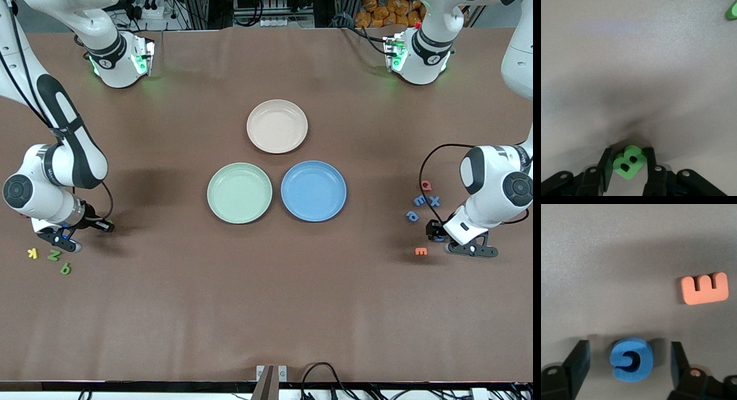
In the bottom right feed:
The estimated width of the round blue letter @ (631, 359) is 3.2 centimetres.
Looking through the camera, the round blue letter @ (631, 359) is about 16.0 centimetres away.
